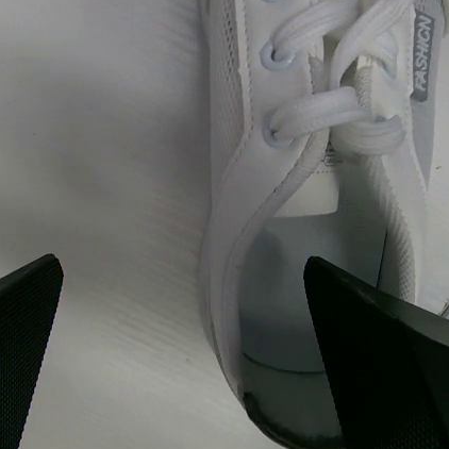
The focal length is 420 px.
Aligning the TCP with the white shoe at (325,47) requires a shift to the right.
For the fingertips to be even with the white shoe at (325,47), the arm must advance 2.6cm.
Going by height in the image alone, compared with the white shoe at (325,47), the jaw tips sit lower.
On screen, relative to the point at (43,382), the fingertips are higher.
